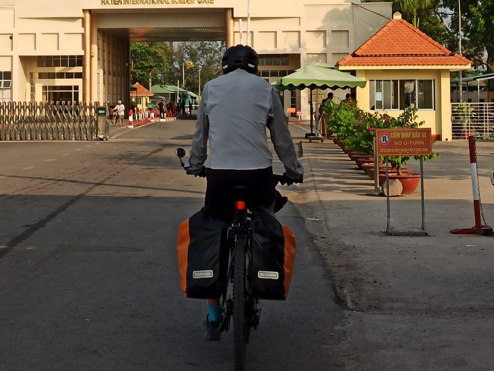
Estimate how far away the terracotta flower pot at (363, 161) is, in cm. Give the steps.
Edges: (356, 164), (373, 156)
Real size ~ 38.5 cm
Apparent size = sqrt((373 - 356)**2 + (164 - 156)**2) = 19 px
Focal length ~ 820 px
Distance from the camera = focal length * real size / apparent size = 820 * 38.5 / 19 = 1661.6 cm
